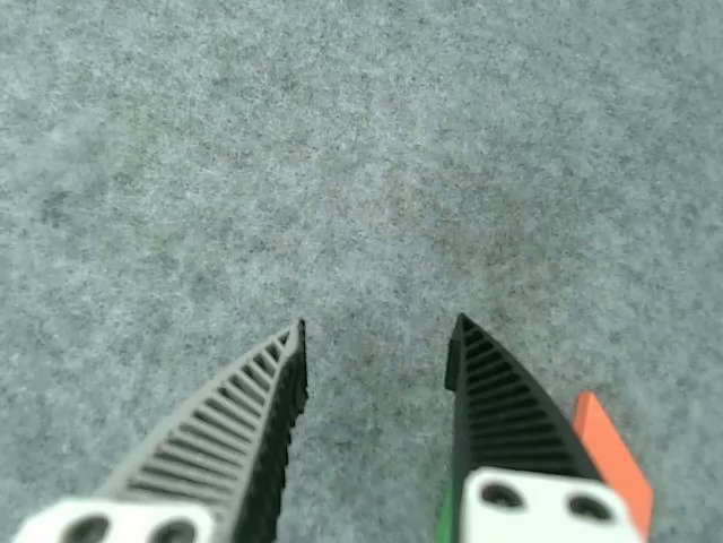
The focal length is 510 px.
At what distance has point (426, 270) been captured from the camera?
0.578 feet

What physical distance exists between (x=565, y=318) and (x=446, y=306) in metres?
0.043

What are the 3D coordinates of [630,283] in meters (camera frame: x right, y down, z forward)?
(0.099, 0.004, 0.188)

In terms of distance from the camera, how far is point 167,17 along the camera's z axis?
0.602 ft

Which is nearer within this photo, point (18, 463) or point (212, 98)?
point (18, 463)

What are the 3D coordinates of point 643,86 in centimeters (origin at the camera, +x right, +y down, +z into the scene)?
(11.6, -7.6, 20.9)

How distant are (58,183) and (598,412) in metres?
0.188

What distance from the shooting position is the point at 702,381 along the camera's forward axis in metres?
0.183

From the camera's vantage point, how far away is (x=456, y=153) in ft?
0.617

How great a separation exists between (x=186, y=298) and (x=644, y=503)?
0.156m

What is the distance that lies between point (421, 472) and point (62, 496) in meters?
0.104

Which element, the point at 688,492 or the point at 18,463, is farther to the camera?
the point at 688,492

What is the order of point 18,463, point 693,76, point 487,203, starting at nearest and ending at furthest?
point 18,463
point 487,203
point 693,76

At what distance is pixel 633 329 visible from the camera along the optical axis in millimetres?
183

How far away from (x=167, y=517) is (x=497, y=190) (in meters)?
0.154

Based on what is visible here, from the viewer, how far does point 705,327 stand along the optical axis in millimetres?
188

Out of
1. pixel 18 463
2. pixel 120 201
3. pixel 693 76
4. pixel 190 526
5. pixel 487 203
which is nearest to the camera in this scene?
pixel 190 526

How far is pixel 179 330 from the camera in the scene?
0.158 m

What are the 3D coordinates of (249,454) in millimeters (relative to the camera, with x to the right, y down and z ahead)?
(-19, 31, 86)

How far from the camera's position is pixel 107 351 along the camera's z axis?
153 mm

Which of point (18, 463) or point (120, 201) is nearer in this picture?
point (18, 463)

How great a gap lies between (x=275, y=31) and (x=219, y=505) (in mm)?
167

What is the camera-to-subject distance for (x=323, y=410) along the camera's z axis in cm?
15.9
